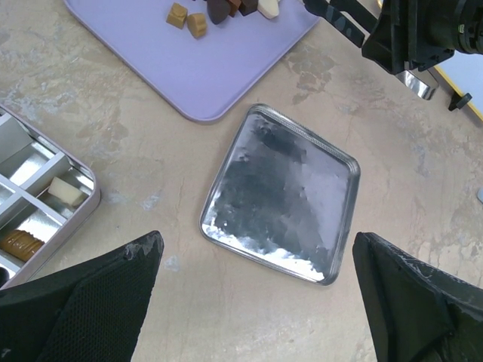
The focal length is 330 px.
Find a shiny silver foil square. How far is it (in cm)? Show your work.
Position in the image: (281, 192)
Edge pixels: (221, 165), (350, 223)
Size in pixels = √((350 - 221)² + (223 - 165)²) = 141 px
Actual size ≈ 19.1 cm
Distance = focal length × actual size / size in pixels = 330 × 19.1 / 141 = 44.7 cm
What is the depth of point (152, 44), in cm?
38.2
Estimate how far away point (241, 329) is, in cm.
35.5
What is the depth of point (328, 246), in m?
0.42
